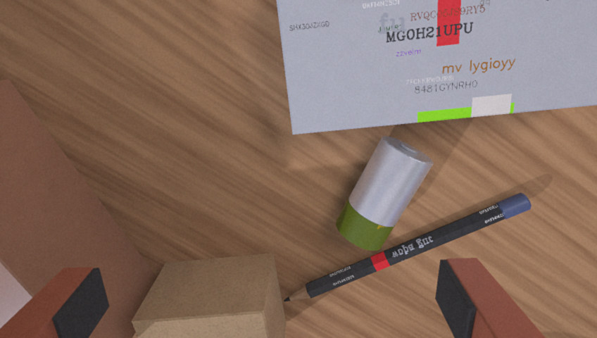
Prompt: Hey, which is nearer the camera, the spot at (197, 213) or the block at pixel (58, 224)? Reply in plain English.
Response: Comparing the spot at (197, 213) with the block at pixel (58, 224), the nearer to the camera is the block at pixel (58, 224).

Prompt: Hey, which is nearer the camera, the battery at pixel (382, 193) or the pencil at pixel (415, 246)? Reply in plain English.
Response: Comparing the battery at pixel (382, 193) with the pencil at pixel (415, 246), the nearer to the camera is the battery.

Prompt: Hey, which is nearer the camera, the spot at (40, 82) or the box at pixel (434, 59)? Reply in plain English.
Response: Comparing the spot at (40, 82) with the box at pixel (434, 59), the nearer to the camera is the box at pixel (434, 59).

Prompt: Hey, which is nearer the camera, the spot at (357, 10) or the spot at (554, 222)? Reply in plain English.
Response: Comparing the spot at (357, 10) with the spot at (554, 222), the nearer to the camera is the spot at (357, 10).

Prompt: Hey, which is nearer the camera, the spot at (253, 264) or the spot at (429, 81)? Reply in plain English.
Response: Comparing the spot at (253, 264) with the spot at (429, 81), the nearer to the camera is the spot at (429, 81).

Prompt: Estimate depth: the spot at (386, 102). Roughly is fine. Reply in plain English.
Response: The camera sees the spot at (386, 102) at a depth of 145 mm.

